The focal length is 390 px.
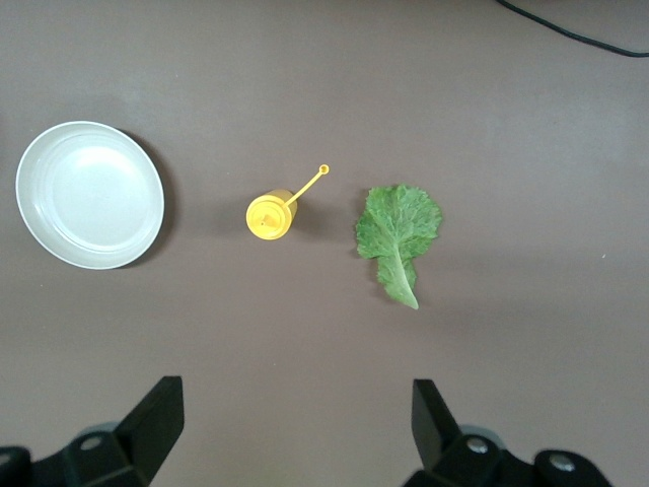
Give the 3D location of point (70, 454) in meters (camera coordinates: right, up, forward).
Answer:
(-0.067, -0.055, 0.102)

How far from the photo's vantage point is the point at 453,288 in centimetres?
57.7

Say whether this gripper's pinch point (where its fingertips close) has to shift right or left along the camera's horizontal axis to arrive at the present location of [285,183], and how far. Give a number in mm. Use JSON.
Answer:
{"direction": "left", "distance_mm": 47}

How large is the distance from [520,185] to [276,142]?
34.5 cm

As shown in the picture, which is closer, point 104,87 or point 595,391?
point 104,87

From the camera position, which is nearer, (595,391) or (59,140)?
(59,140)

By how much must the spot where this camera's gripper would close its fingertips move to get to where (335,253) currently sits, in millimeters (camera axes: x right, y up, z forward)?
(23, 49, 403)

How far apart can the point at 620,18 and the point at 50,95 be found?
0.755 metres

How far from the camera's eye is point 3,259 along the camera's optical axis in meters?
0.564

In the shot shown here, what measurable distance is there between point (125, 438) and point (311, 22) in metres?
0.523

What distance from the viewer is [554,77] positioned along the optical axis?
1.701 ft

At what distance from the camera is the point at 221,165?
54.0cm

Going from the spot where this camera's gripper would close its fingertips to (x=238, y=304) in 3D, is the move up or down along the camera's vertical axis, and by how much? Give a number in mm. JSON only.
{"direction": "down", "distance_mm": 28}

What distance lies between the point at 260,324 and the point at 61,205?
0.324 m

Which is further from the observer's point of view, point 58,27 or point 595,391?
point 595,391

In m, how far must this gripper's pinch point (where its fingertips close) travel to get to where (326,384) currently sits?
0.469

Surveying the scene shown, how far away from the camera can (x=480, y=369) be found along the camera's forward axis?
60.3 centimetres

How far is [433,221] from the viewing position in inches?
21.45

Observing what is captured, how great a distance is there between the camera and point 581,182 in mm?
546

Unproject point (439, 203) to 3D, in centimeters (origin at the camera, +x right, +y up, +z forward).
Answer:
(15.9, 5.9, 55.3)

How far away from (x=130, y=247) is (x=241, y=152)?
20.7 cm

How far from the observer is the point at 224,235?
22.03 inches

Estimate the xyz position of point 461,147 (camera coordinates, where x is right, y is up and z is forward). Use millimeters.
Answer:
(185, 134, 537)

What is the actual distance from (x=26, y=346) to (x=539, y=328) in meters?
0.780

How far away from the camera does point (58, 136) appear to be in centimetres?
51.2
